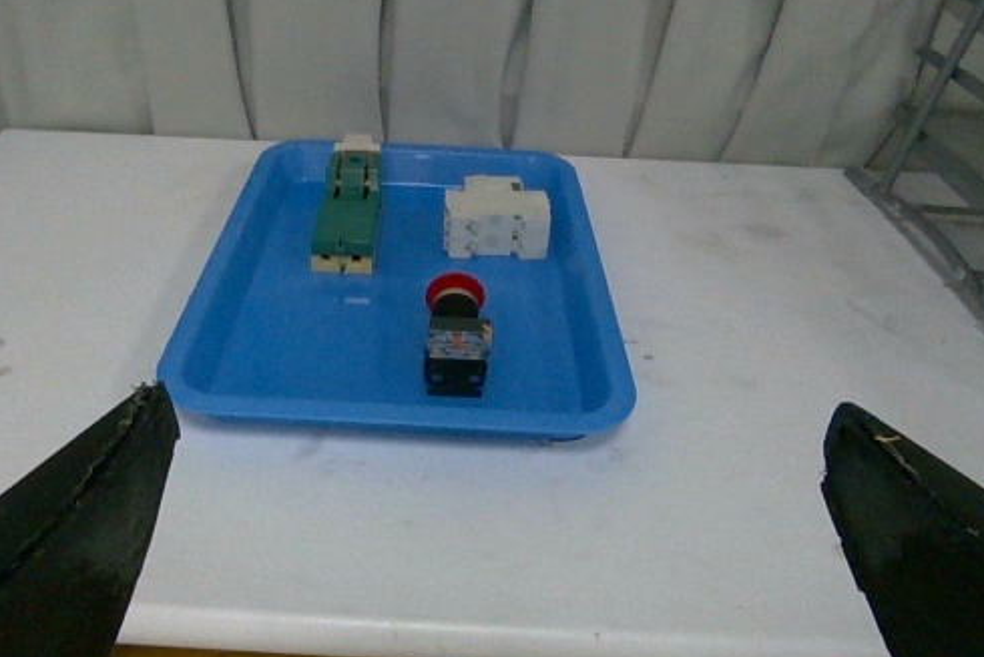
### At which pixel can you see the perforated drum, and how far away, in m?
I'd need a view that shows the perforated drum, and this one doesn't.

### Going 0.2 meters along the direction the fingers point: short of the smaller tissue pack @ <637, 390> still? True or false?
No smaller tissue pack in view, so I can't say.

### At which pixel can you see a button, and how far away, in m?
<456, 332>, 0.478 meters

